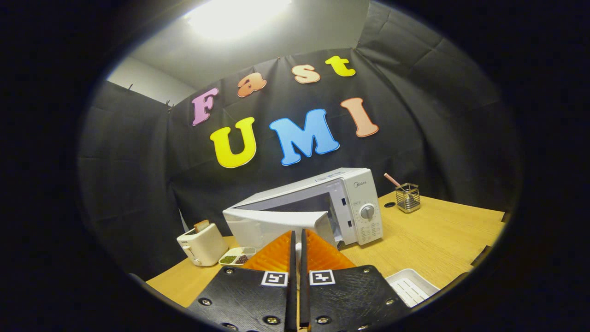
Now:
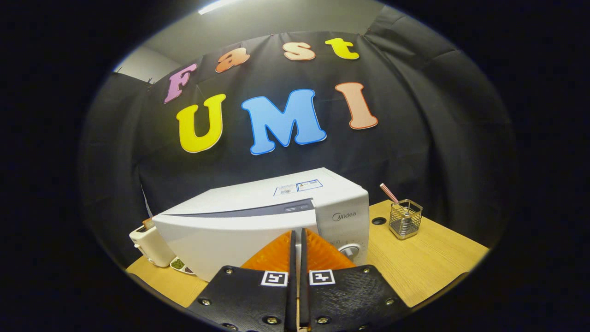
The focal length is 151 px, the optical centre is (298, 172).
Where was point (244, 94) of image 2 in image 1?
[269, 117]
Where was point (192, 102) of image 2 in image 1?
[223, 124]
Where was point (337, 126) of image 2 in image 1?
[347, 136]
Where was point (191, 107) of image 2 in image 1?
[223, 129]
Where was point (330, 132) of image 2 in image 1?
[342, 141]
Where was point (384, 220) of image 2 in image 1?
[394, 203]
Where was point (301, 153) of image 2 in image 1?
[322, 161]
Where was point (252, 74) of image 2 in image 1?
[272, 98]
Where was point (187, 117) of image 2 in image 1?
[221, 138]
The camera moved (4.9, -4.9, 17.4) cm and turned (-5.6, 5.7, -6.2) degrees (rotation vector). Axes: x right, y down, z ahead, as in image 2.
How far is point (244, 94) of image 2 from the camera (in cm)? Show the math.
In image 1: (269, 117)
Lens distortion: too large to triangulate
Depth ≈ 60.7 cm
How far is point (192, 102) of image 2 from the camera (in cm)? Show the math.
In image 1: (223, 124)
Lens distortion: too large to triangulate
Depth ≈ 60.6 cm
